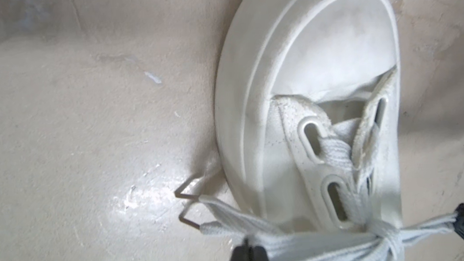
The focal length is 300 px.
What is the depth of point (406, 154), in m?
0.242
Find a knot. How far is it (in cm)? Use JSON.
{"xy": [380, 228], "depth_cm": 13.8}
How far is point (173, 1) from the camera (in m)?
0.149
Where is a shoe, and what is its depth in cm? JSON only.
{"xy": [307, 104], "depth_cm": 13.5}
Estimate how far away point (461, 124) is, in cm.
25.7
